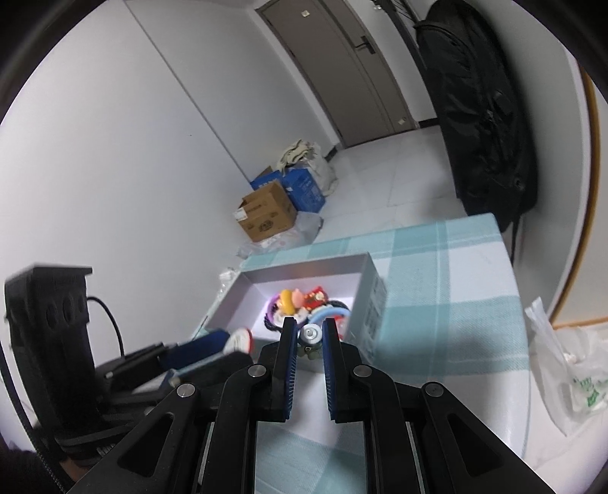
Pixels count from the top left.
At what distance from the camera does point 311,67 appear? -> Around 1.738 m
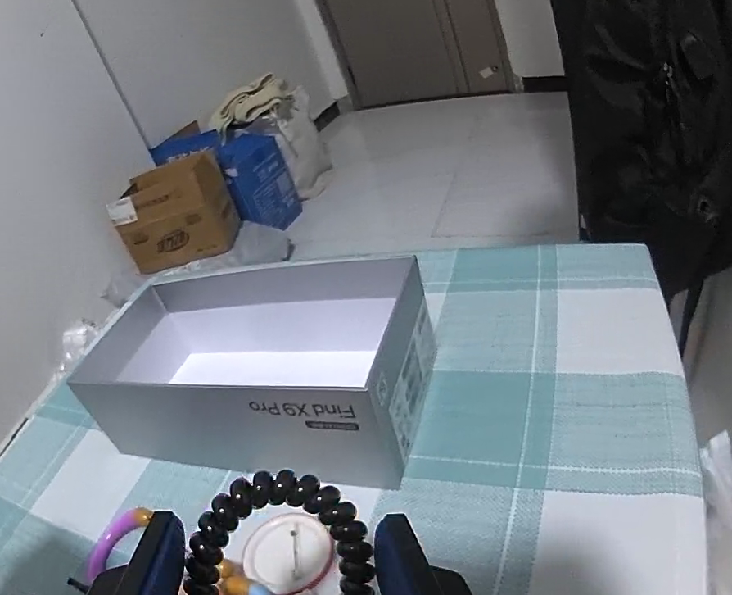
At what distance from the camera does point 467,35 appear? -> Around 2.153 m
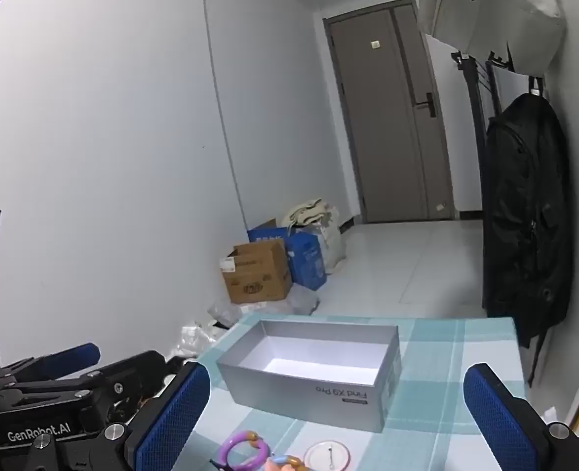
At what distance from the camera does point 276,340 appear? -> Around 0.379 m
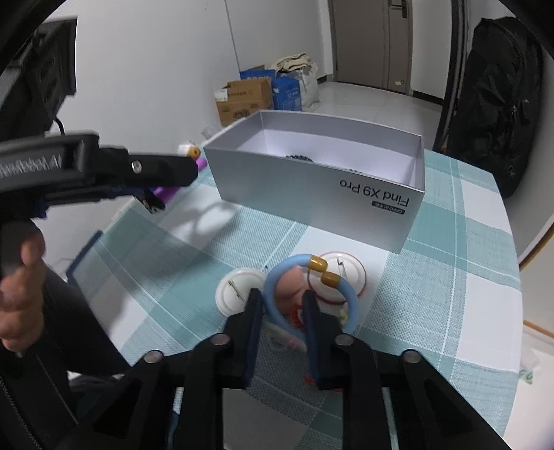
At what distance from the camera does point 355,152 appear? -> Around 0.217 m
